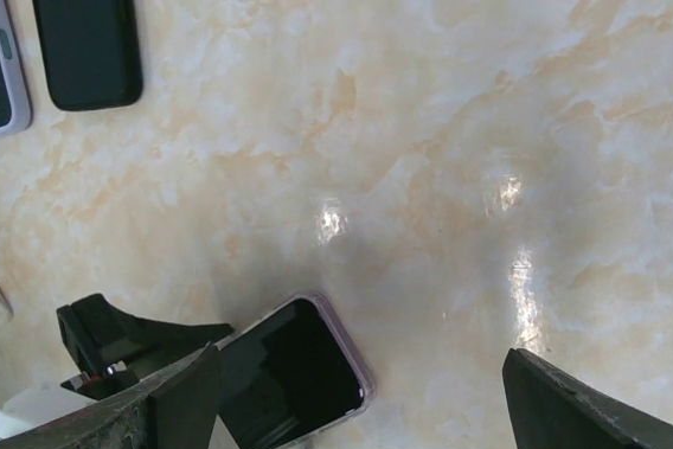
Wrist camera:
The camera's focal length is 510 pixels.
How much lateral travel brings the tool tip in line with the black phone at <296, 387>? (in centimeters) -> left: 4.1 centimetres
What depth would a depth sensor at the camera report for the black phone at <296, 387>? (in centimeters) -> ~29.3 centimetres
